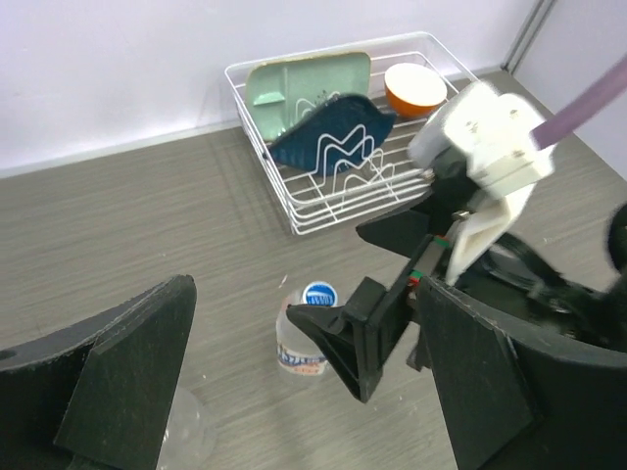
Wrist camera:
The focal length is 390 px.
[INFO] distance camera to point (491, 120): 0.14 m
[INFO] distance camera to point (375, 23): 0.69 m
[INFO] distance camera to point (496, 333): 0.09 m
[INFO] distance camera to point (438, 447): 0.44 m
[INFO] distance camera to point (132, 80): 0.60 m
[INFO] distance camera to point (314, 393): 0.46 m
